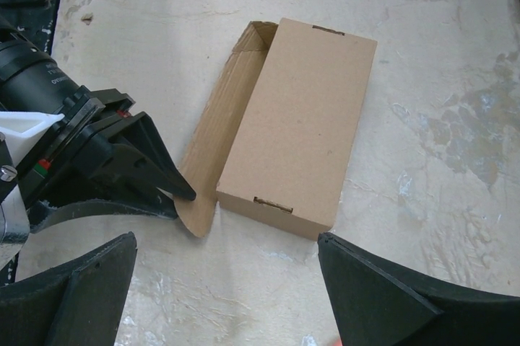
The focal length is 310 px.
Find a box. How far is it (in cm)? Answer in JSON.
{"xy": [264, 163], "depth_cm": 24.5}
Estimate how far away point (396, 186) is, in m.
0.29
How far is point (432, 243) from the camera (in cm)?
26.9
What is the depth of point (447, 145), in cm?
29.9
